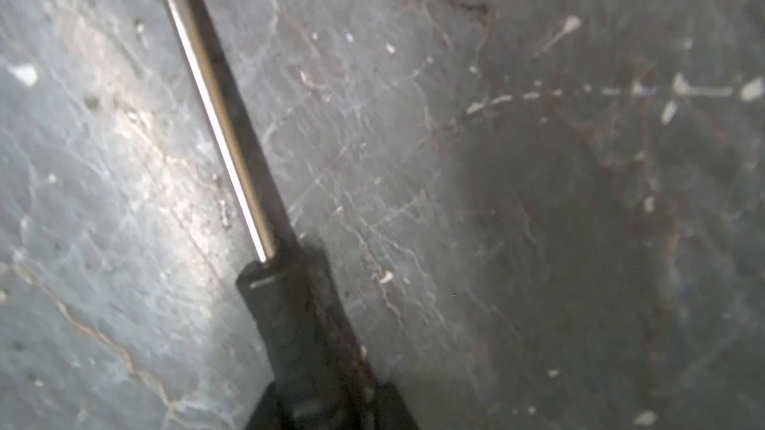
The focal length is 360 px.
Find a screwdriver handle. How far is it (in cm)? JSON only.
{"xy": [320, 414], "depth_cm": 7.7}
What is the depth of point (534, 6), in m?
0.079
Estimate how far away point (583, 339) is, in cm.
9.5
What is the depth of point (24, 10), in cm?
7.6
